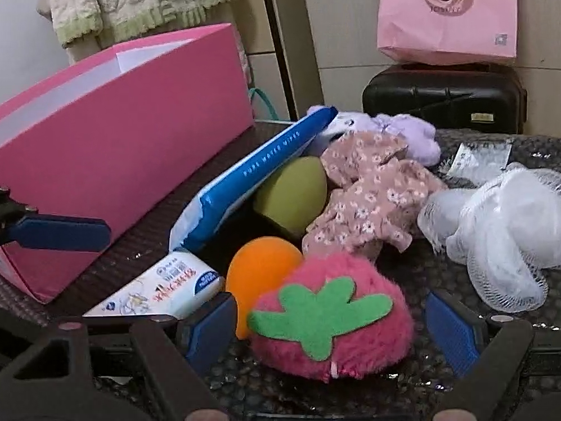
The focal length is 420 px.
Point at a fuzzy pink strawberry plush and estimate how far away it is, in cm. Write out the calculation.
Position in the image: (337, 319)
Edge pixels: (252, 335), (405, 304)
Size in pixels = sqrt((405 - 252)^2 + (335 - 304)^2) = 156 px
Real size ≈ 6.3 cm
Distance = focal length * real size / size in pixels = 420 * 6.3 / 156 = 17.0 cm
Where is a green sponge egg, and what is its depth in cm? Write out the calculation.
Position in the image: (290, 197)
Edge pixels: (273, 174), (321, 212)
Size in pixels = sqrt((321 - 273)^2 + (212 - 174)^2) = 61 px
Real size ≈ 3.6 cm
Distance = focal length * real size / size in pixels = 420 * 3.6 / 61 = 24.8 cm
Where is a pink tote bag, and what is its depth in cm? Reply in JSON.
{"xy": [447, 4], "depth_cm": 81.6}
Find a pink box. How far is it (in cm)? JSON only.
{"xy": [103, 138], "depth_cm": 26.8}
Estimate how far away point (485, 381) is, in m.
0.069
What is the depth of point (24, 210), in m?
0.175
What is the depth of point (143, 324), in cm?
9.1
